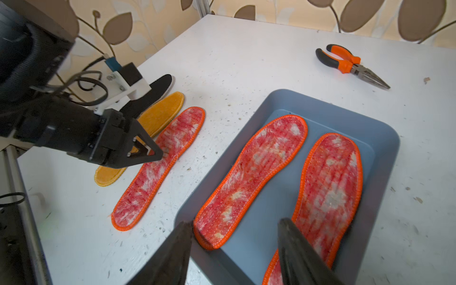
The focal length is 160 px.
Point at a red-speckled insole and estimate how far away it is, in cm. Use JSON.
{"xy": [271, 149], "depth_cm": 25.6}
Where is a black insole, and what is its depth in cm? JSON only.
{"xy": [141, 105], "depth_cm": 40.3}
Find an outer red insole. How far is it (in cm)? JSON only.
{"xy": [331, 176], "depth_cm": 21.6}
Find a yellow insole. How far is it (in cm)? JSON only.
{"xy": [155, 118], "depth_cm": 35.9}
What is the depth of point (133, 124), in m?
0.23
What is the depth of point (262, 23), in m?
0.52
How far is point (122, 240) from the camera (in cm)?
23.7
